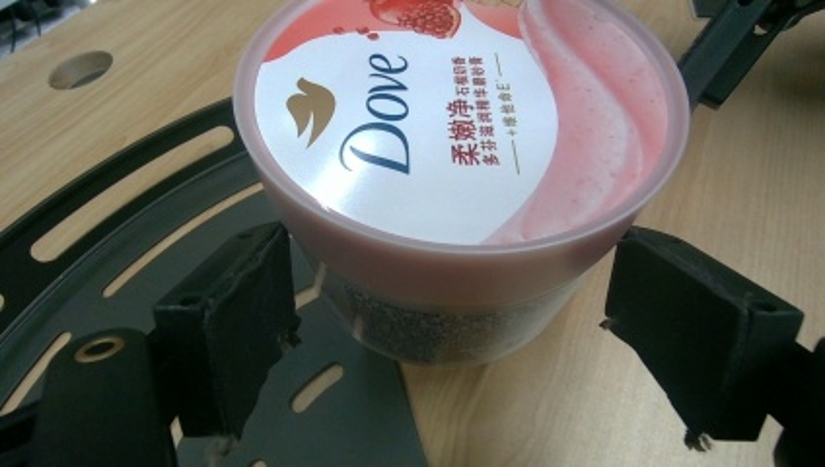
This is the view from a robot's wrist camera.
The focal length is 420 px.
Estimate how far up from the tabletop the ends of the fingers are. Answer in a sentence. The tips are 8.0cm up.
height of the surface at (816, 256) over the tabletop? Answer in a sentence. It's 0.0cm up.
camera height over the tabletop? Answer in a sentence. It's 17.9cm up.
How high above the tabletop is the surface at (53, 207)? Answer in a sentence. Its height is 3.5cm.
